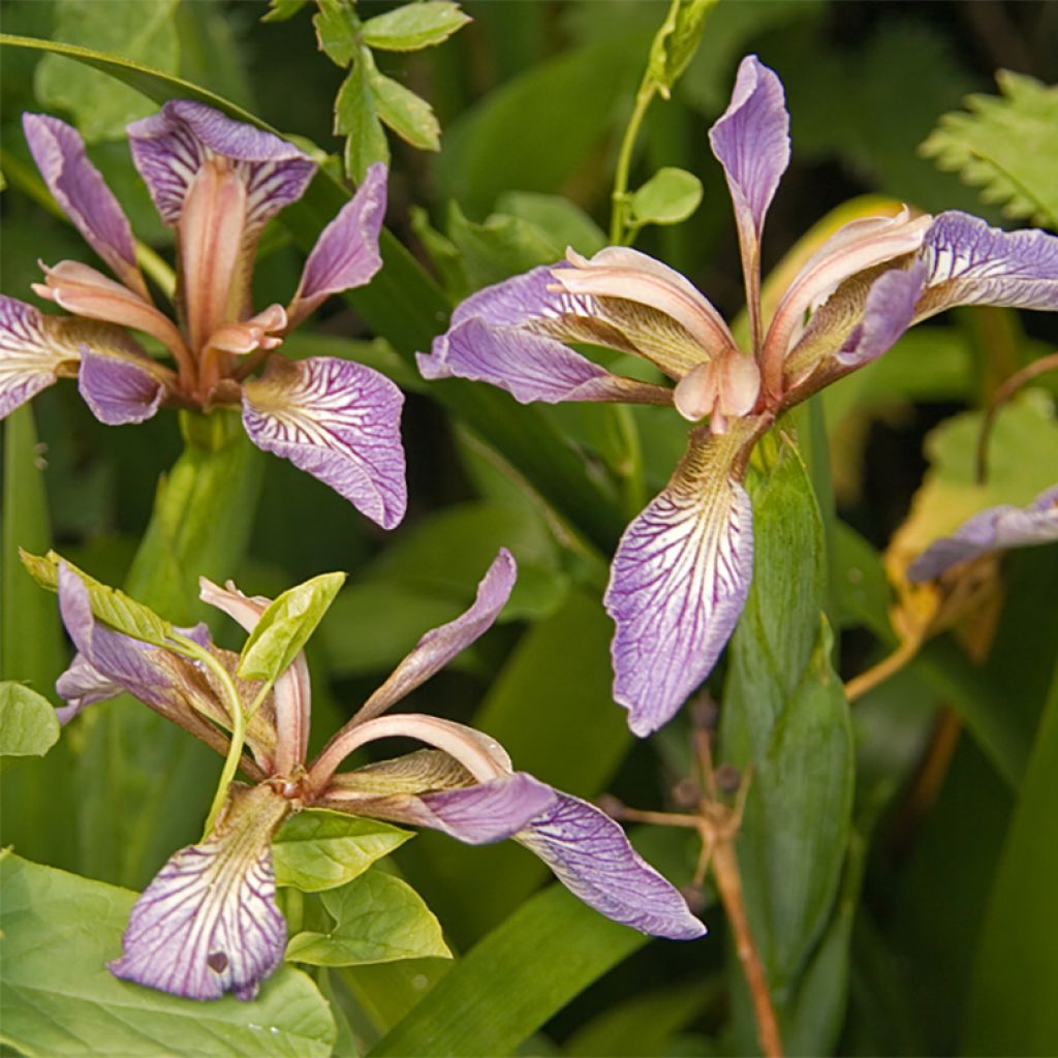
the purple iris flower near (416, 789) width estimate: 70 mm.
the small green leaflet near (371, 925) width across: 9 mm.
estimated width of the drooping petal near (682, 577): 15 mm.
